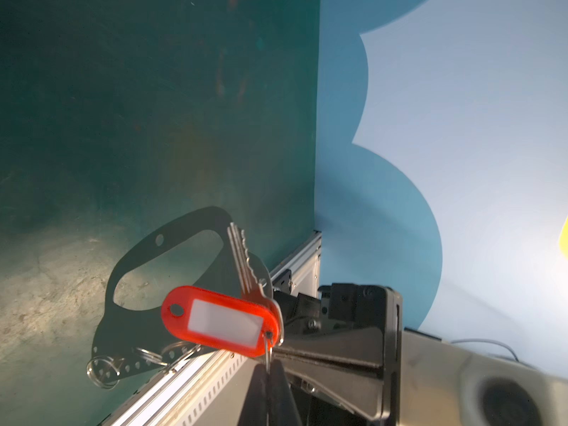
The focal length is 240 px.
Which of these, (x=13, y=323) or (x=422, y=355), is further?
(x=13, y=323)

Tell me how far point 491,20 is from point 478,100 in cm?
11.6

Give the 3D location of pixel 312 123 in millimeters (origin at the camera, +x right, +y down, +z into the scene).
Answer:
(67, -198, 607)

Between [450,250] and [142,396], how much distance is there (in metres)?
0.680

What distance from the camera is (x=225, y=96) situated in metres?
0.345

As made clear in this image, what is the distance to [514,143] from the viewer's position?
19.89 inches

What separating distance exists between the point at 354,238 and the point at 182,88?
570 mm

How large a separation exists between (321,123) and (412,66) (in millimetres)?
211

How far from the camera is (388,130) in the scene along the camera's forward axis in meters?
0.595

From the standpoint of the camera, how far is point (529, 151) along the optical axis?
49.8cm

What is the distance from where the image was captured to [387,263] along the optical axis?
683 millimetres

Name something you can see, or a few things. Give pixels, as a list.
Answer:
- keys (249, 280)
- flat grey holed plate (189, 223)

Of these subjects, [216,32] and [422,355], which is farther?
[216,32]

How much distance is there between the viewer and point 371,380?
0.131 m

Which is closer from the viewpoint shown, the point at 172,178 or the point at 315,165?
the point at 172,178

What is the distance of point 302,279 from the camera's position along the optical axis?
0.676 meters

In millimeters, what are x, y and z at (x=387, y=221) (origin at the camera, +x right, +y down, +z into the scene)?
(269, 26, 651)

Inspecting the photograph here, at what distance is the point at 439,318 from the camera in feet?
2.153
